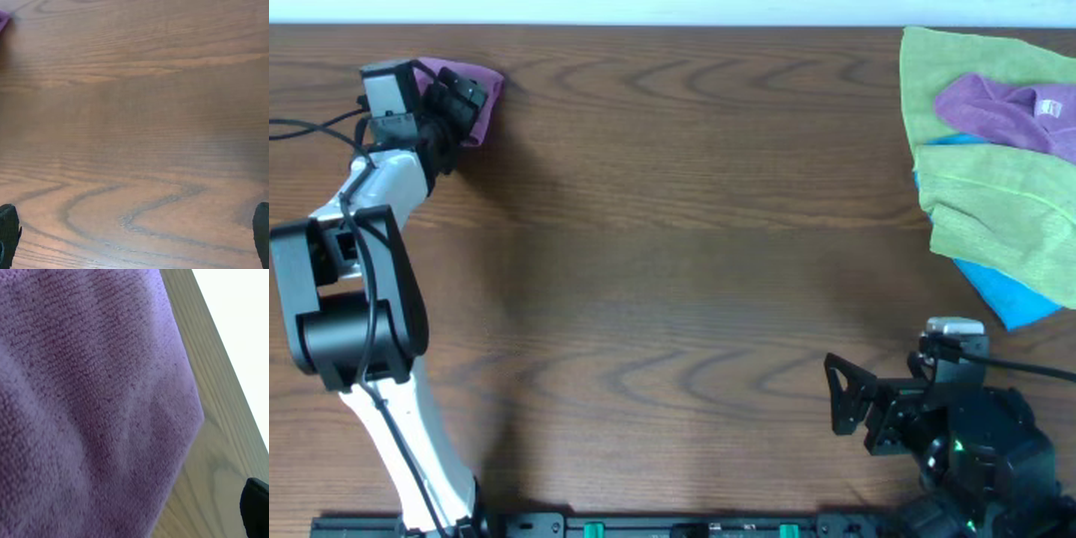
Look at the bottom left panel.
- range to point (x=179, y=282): 199 millimeters.
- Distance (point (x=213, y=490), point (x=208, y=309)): 171 millimeters.
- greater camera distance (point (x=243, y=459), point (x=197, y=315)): Point (x=243, y=459).
